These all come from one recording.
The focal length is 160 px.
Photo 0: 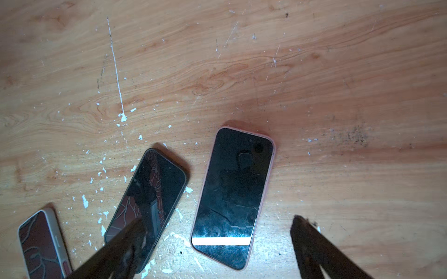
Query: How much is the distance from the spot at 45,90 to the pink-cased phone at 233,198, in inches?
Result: about 15.2 in
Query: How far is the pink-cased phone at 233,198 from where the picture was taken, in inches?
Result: about 7.4 in
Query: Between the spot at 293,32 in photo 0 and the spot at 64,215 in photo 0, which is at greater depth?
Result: the spot at 64,215 in photo 0
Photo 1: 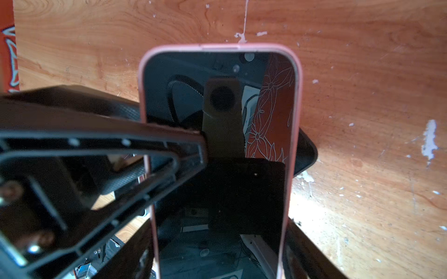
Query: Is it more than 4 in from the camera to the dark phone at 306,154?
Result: yes
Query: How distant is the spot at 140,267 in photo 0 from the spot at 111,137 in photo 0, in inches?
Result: about 7.1 in
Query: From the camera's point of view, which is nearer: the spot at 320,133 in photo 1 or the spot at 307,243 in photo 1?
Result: the spot at 307,243 in photo 1
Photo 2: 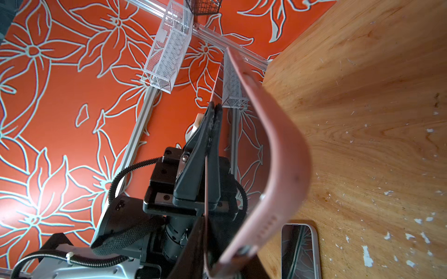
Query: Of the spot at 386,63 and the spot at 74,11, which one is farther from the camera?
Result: the spot at 74,11
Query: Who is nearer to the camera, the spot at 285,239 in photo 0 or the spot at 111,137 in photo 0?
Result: the spot at 285,239 in photo 0
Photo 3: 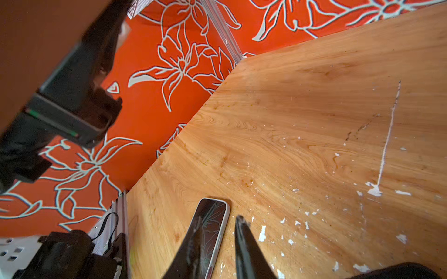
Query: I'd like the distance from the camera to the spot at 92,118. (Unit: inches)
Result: about 4.7 in
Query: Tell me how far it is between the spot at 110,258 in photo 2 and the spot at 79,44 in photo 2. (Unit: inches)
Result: about 27.9 in
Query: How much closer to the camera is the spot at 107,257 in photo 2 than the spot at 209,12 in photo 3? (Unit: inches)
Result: 16.5 in
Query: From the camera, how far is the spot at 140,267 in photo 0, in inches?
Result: about 8.3 in
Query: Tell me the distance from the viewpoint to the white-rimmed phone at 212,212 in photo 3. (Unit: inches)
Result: about 10.9 in
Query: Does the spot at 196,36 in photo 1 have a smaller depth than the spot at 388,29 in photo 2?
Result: yes
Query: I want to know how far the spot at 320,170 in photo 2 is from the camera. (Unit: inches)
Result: about 10.9 in
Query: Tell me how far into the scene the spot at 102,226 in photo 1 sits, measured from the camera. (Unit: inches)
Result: about 2.6 in
